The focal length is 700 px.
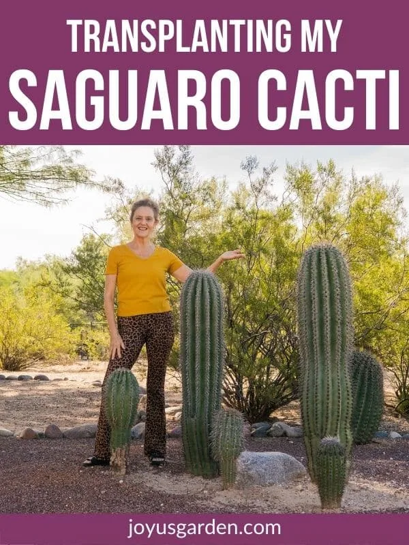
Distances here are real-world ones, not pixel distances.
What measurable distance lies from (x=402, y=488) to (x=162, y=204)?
460cm

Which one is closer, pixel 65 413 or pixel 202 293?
pixel 202 293

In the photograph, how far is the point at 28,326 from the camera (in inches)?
598

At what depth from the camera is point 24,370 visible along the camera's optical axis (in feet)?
51.0

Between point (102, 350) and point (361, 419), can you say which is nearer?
point (361, 419)

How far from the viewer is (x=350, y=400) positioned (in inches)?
188

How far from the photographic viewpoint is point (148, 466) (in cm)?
546

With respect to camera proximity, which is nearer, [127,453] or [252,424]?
[127,453]

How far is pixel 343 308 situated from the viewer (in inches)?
187

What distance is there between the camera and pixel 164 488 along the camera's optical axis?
16.1 feet

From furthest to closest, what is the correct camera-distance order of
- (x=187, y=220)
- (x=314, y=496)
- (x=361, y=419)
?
1. (x=187, y=220)
2. (x=361, y=419)
3. (x=314, y=496)

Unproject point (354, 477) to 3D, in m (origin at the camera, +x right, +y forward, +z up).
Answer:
(1.14, 5.32, -1.57)

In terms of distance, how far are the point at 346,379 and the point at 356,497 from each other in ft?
2.65

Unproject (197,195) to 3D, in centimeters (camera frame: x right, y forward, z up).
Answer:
(-9, 842, 94)

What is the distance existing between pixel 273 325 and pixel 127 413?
3.17 m

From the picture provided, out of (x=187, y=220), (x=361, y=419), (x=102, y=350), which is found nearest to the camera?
(x=361, y=419)

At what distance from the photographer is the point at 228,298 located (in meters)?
7.92

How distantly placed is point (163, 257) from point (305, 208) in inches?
126

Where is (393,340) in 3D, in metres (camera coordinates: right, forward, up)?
(2.40, 8.81, -0.86)

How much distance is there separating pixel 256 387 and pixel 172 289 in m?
1.52

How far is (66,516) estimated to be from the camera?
4.32 meters

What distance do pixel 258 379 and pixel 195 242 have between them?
5.64ft

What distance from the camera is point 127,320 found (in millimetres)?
5457
